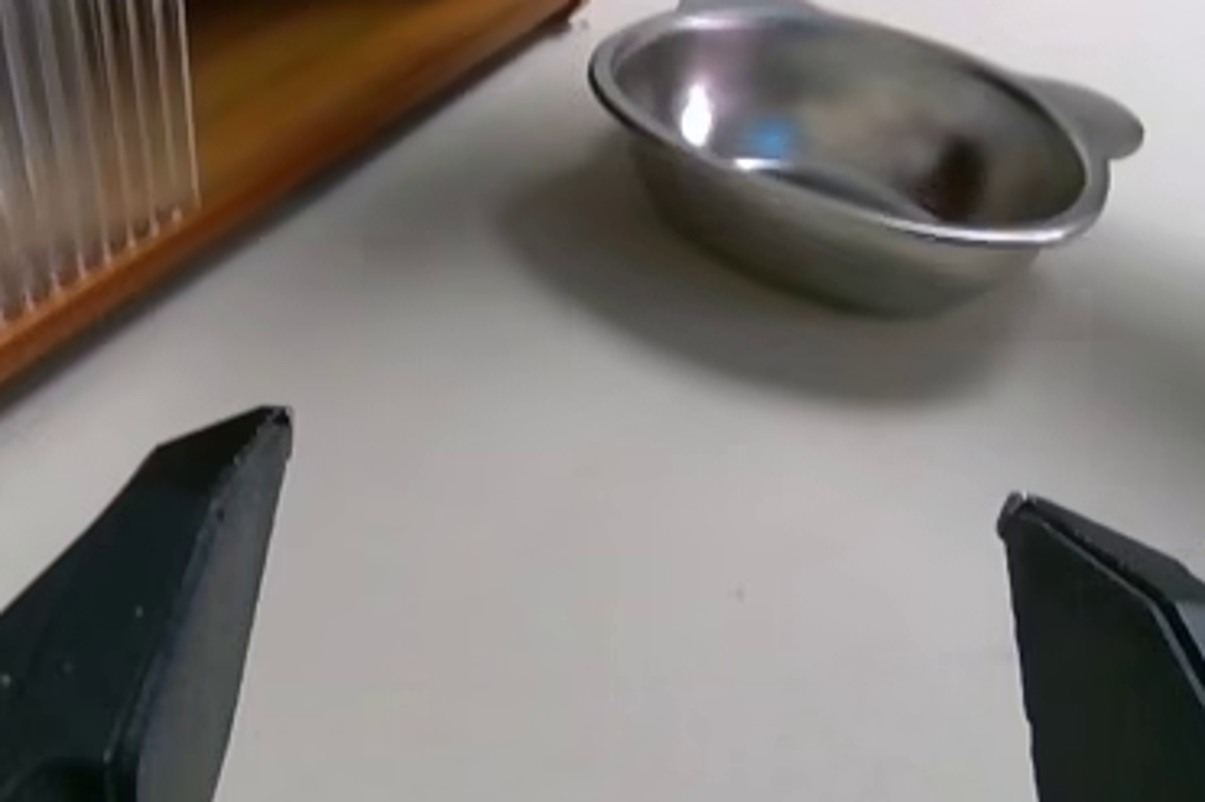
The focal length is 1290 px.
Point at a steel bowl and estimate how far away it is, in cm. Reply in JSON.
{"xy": [872, 167], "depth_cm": 41.0}
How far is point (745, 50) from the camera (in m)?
0.404
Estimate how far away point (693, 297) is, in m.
0.353
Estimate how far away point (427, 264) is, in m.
0.350
